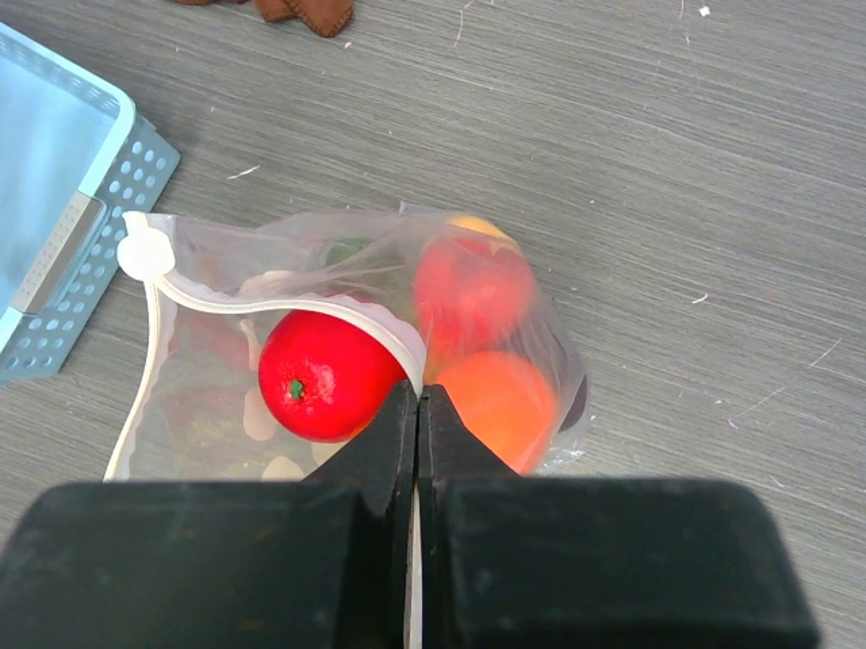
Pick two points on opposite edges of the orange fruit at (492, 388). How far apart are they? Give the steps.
Physical size ≈ 5.6 cm
Endpoints: (462, 359), (548, 444)
Apparent size = √((548 - 462)² + (444 - 359)²) = 121 px
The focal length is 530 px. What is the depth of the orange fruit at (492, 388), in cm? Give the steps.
Depth = focal length · physical size / apparent size = 530 · 5.6 / 121 = 24.5 cm
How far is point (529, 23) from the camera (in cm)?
38.8
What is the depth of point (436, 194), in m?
0.39
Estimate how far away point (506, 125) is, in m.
0.39
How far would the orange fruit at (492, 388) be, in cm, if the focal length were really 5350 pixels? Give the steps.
Depth = focal length · physical size / apparent size = 5350 · 5.6 / 121 = 247.6 cm
